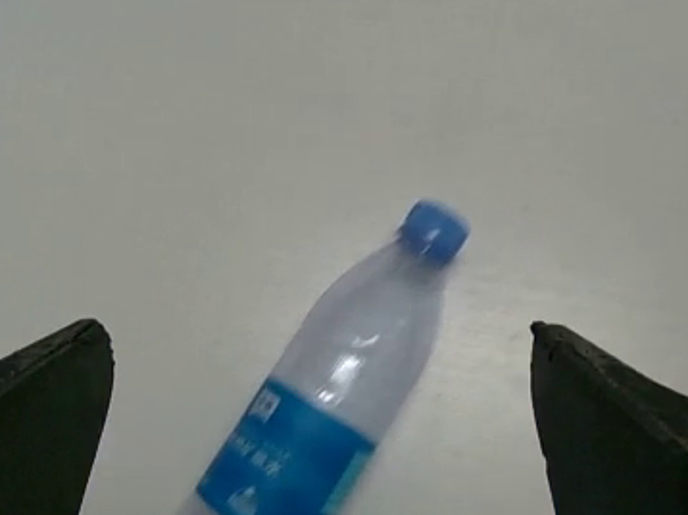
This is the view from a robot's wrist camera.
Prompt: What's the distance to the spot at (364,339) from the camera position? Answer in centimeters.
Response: About 35.6 cm.

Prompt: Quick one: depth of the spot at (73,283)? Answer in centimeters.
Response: 41.7 cm or so.

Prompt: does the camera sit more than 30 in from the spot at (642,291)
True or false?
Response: false

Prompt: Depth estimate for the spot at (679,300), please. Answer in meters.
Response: It's about 0.404 m away.

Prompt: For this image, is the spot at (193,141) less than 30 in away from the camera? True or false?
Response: true

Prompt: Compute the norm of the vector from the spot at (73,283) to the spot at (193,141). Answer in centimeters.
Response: Somewhere around 10.4 cm.

